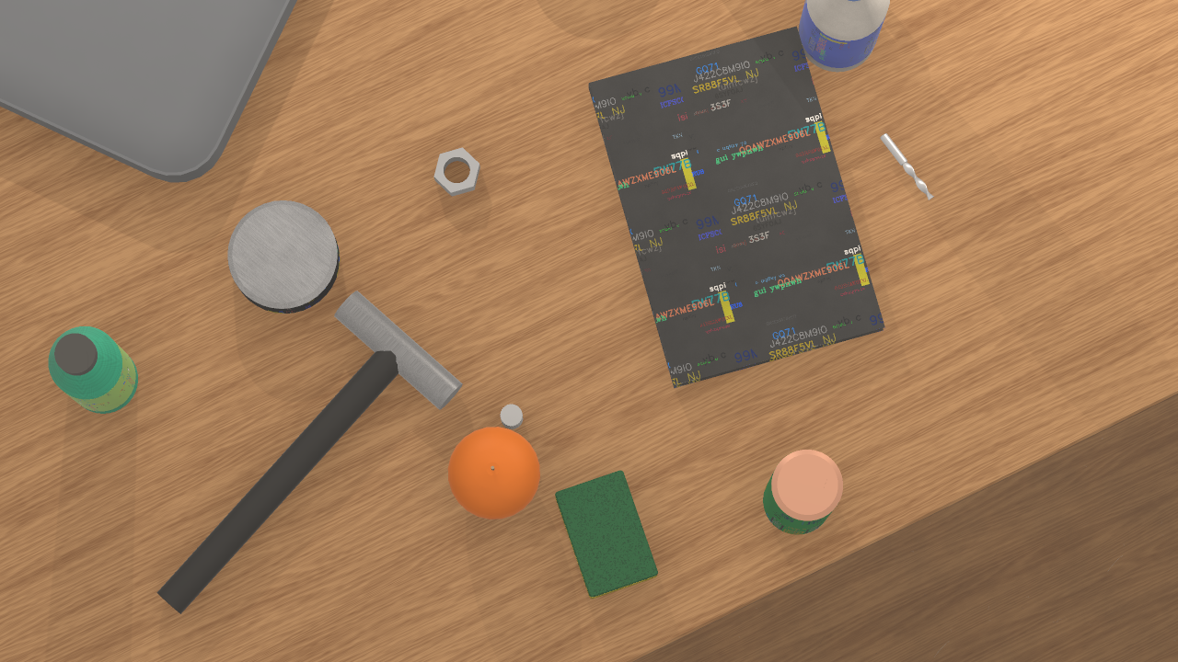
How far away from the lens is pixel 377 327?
269.6cm

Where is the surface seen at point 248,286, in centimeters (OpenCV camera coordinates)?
(-26.2, -3.4, 269.2)

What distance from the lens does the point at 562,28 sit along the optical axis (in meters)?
2.756

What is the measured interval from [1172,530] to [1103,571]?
0.259 feet

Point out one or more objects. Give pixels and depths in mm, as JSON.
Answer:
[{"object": "hammer", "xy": [317, 439], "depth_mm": 2685}, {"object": "bottle", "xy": [93, 370], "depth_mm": 2583}]

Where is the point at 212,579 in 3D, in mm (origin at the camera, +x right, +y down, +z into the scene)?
(-290, 191, 2682)

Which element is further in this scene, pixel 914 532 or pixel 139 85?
pixel 914 532

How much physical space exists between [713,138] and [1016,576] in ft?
2.804

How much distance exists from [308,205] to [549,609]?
1.210 feet

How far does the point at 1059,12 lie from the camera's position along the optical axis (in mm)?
2758

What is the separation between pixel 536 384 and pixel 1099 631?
91.3 cm

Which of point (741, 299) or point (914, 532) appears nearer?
point (741, 299)

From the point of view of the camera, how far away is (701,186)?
272.1cm

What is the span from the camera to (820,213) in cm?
271.8

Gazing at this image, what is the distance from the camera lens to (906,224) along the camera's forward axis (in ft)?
8.970

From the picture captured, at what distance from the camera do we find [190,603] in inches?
105.47

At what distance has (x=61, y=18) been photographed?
9.036 ft
